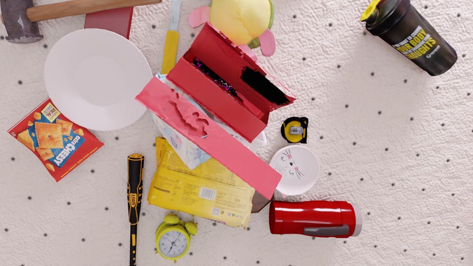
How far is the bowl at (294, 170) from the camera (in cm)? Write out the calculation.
Edge pixels: (294, 145), (294, 195)
Actual span across the view ≈ 11.5 cm
Span in pixels = 195 − 145 = 50 px
Focal length ≈ 340 px
Depth = focal length × actual span / span in pixels = 340 × 11.5 / 50 = 78.2 cm
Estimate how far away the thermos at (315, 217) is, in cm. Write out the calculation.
Edge pixels: (269, 217), (362, 220)
Actual span across the view ≈ 21.2 cm
Span in pixels = √((362 − 269)² + (220 − 217)²) = 93 px
Depth = focal length × actual span / span in pixels = 340 × 21.2 / 93 = 77.5 cm
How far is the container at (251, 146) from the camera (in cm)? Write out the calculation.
Edge pixels: (213, 116), (257, 151)
Actual span across the view ≈ 12.1 cm
Span in pixels = √((257 − 213)² + (151 − 116)²) = 56 px
Depth = focal length × actual span / span in pixels = 340 × 12.1 / 56 = 73.5 cm
